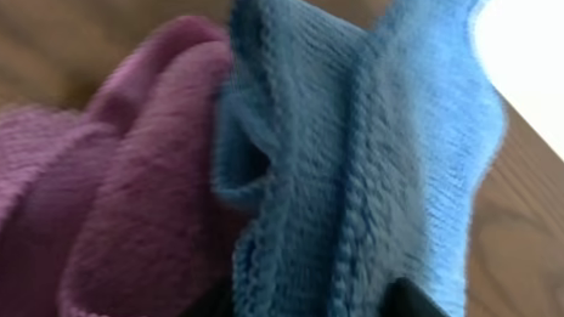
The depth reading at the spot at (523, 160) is 28.3 centimeters.
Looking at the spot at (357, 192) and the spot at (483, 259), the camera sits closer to the spot at (357, 192).
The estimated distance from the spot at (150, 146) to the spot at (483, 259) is 22.5 centimeters.
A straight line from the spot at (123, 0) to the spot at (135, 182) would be 7.8 centimeters long.
